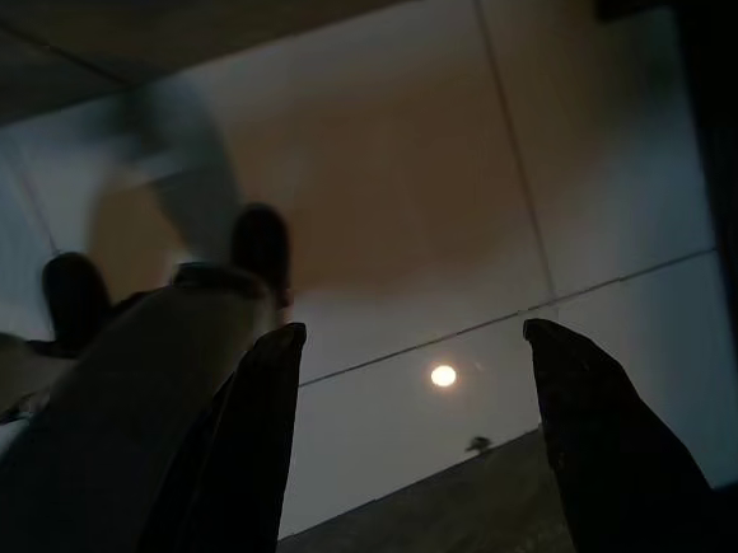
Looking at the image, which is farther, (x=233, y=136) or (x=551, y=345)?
(x=233, y=136)

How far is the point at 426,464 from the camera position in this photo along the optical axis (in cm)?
70.5

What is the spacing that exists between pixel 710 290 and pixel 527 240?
27.6 cm

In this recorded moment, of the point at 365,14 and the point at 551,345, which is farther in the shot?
the point at 365,14

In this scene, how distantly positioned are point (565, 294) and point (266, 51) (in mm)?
479

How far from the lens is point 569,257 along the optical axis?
0.66 metres

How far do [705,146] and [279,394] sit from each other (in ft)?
2.48

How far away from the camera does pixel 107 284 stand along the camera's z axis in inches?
24.30

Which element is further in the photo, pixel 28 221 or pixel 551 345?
pixel 28 221

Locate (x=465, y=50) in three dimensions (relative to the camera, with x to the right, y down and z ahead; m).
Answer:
(0.116, -0.274, 0.607)

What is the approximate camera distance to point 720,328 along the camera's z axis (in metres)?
0.70

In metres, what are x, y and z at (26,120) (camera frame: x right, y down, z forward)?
(-0.384, -0.175, 0.570)

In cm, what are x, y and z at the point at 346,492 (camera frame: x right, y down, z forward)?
(-3.0, 29.4, 70.4)

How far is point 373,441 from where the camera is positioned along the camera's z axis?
0.69 meters

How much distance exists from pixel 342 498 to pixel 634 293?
48.3 cm

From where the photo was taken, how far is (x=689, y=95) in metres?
0.66

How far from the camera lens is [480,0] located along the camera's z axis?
0.60m

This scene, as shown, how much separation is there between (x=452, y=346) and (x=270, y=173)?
12.54 inches

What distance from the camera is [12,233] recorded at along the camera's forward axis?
59.7cm

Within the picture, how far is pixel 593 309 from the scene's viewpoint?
2.226 feet

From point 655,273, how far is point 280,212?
50.2 cm
